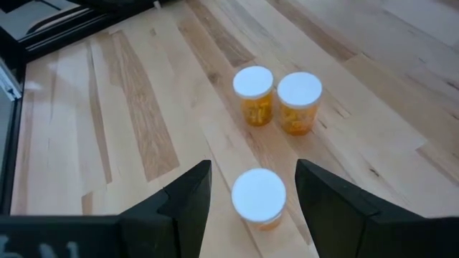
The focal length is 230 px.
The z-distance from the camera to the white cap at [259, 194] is 19cm.
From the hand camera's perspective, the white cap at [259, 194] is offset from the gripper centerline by 6cm down.
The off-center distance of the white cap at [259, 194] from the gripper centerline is 1cm right.
